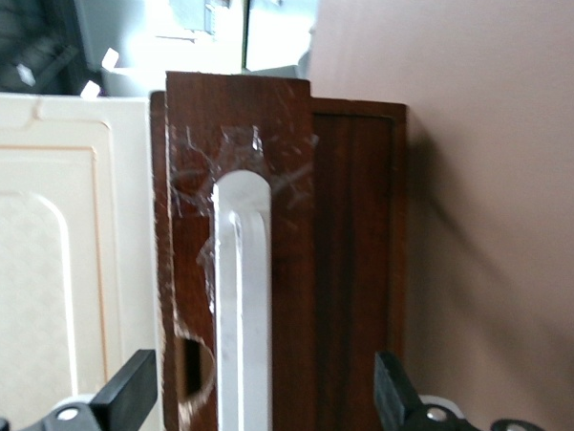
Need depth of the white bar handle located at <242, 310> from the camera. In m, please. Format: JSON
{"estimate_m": 0.161}
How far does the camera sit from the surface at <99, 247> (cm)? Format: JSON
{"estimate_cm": 28.7}
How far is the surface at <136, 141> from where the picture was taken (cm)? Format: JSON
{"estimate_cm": 27.9}
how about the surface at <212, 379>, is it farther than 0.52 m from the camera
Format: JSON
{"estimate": false}
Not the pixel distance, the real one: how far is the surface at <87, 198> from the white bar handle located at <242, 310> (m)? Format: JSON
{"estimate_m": 0.185}
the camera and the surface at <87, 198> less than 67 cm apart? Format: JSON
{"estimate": true}
